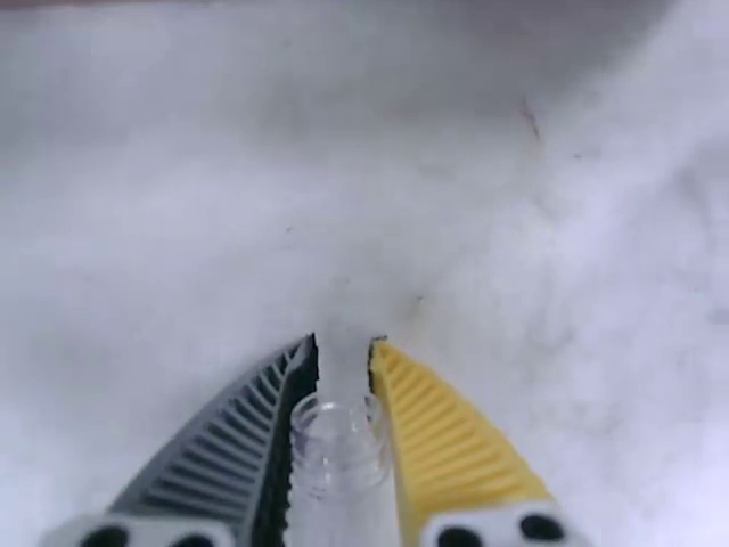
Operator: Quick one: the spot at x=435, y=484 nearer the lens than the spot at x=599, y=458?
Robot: yes
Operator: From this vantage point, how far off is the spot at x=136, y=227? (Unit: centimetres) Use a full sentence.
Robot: From the lens, the spot at x=136, y=227 is about 13.3 centimeters away.
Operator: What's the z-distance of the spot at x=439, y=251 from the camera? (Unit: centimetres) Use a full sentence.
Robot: The spot at x=439, y=251 lies at roughly 13.6 centimeters from the camera.
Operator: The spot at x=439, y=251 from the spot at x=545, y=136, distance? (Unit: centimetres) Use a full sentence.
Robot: Measured in 3D, the distance from the spot at x=439, y=251 to the spot at x=545, y=136 is 3.9 centimeters.
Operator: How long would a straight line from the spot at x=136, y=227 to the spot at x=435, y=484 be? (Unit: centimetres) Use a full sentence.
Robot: Measured point to point, the spot at x=136, y=227 and the spot at x=435, y=484 are 9.7 centimeters apart.
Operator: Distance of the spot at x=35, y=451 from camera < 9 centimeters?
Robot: no
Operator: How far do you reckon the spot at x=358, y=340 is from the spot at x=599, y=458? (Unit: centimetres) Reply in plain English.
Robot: Straight-line distance, the spot at x=358, y=340 to the spot at x=599, y=458: 7.9 centimeters.
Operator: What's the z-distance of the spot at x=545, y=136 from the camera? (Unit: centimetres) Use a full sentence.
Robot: Seen from the camera, the spot at x=545, y=136 lies at a depth of 12.8 centimeters.
